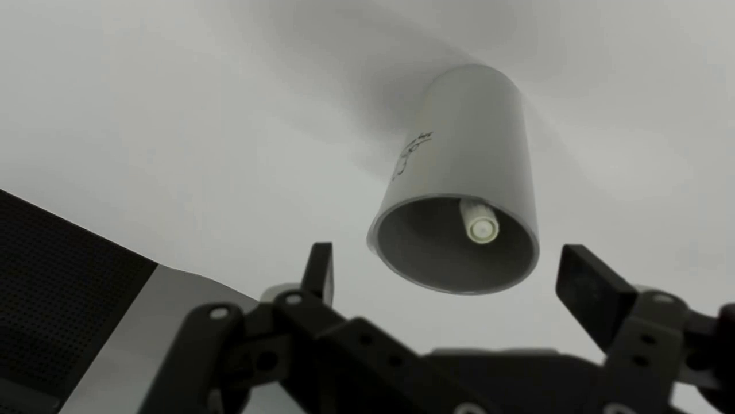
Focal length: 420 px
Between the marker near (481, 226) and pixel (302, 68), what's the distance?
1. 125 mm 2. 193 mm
2.
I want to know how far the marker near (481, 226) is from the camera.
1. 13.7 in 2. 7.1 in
2.
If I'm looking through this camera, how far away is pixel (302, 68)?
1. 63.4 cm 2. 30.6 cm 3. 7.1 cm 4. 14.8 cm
2.
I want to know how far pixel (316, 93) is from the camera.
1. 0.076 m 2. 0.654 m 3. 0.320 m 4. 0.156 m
3.
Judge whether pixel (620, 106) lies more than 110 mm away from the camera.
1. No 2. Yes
2.
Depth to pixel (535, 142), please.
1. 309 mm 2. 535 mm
1.
